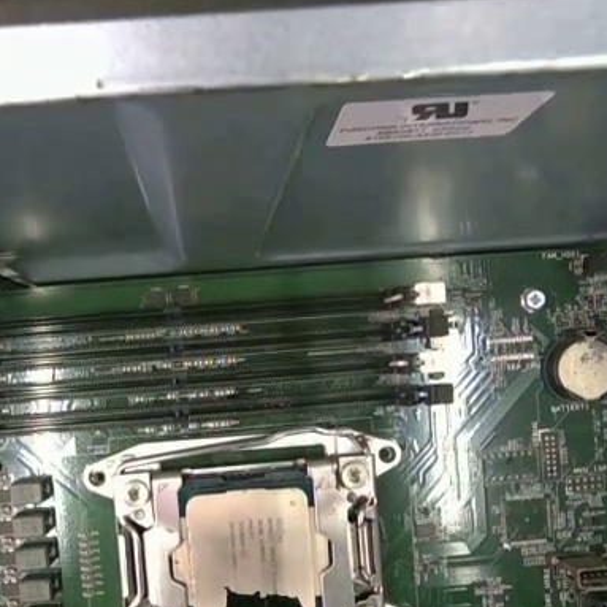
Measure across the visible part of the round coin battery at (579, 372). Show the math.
Actual size ~ 2.3 cm
Edges: (578, 399), (583, 330)
Size in the image = sqrt((583 - 578)**2 + (399 - 330)**2) = 69 px
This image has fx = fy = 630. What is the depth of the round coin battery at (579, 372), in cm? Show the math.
Depth = focal length * actual size / size in the image = 630 * 2.3 / 69 = 21.0 cm
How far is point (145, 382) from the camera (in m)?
0.204
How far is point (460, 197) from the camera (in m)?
0.141
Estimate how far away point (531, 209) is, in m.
0.160
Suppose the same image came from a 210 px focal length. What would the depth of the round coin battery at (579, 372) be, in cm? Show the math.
Depth = focal length * actual size / size in the image = 210 * 2.3 / 69 = 7.0 cm
